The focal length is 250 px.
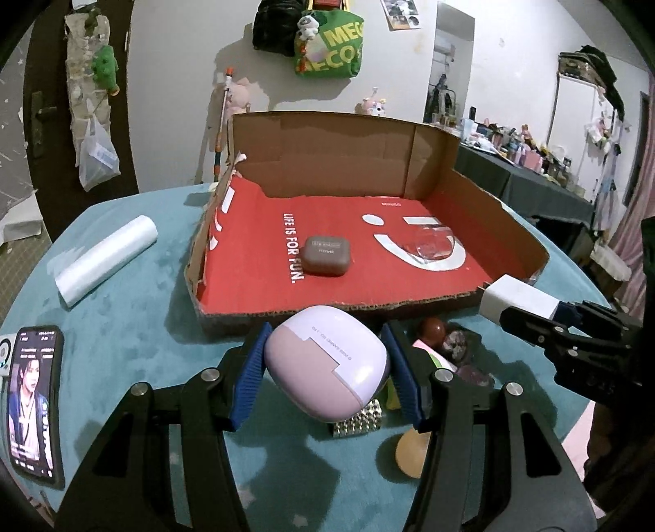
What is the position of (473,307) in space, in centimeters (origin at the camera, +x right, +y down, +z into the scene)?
(15.8, 4.9, 23.3)

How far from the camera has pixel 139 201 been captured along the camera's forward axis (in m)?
0.373

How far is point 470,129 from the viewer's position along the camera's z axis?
117.9cm

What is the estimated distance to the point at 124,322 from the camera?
17.5 cm

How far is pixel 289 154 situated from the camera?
13.71 inches

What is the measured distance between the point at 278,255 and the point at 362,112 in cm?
120.3

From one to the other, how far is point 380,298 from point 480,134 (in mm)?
1528

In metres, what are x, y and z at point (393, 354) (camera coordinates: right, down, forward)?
(0.027, 0.038, 0.094)

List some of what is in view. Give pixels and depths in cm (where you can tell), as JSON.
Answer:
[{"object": "phone", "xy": [33, 399]}, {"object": "white plastic roll", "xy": [107, 260]}, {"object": "charger", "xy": [516, 301], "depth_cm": 14.0}, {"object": "pink earbud case", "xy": [326, 368], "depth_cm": 8.6}, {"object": "brown earbud case", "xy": [326, 256], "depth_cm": 24.4}, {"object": "red-lined cardboard box", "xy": [254, 315], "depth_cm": 15.9}]

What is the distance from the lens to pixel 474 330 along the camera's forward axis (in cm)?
20.9

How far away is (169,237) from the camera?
0.287 m

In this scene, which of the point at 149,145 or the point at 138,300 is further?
the point at 149,145

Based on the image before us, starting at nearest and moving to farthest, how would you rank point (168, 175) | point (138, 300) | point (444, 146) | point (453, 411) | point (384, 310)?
point (453, 411) < point (384, 310) < point (138, 300) < point (444, 146) < point (168, 175)

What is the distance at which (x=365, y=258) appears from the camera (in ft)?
0.906

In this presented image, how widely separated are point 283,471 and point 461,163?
1395 millimetres

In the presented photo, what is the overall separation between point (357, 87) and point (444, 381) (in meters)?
1.430

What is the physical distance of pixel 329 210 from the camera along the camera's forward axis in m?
0.364

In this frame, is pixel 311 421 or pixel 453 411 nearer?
pixel 453 411
